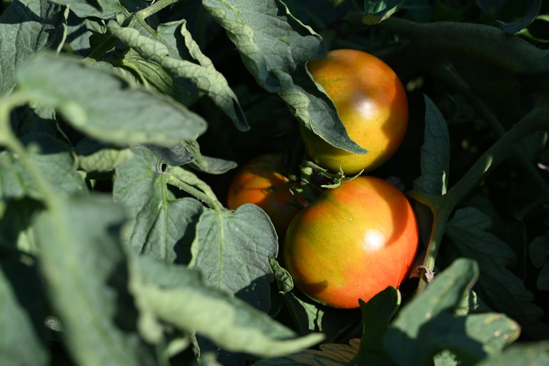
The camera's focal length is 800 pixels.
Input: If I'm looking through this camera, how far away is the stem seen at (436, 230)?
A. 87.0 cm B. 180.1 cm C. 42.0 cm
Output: C
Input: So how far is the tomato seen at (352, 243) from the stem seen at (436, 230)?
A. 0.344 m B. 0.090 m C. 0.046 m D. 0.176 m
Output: C
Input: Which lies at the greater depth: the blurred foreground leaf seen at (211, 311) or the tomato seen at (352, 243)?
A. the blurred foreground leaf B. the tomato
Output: B
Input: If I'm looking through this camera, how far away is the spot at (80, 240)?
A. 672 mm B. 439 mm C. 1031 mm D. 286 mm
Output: D
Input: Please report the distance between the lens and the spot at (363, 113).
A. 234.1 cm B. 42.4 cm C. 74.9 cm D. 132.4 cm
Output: B
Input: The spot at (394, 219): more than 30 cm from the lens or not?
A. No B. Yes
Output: B
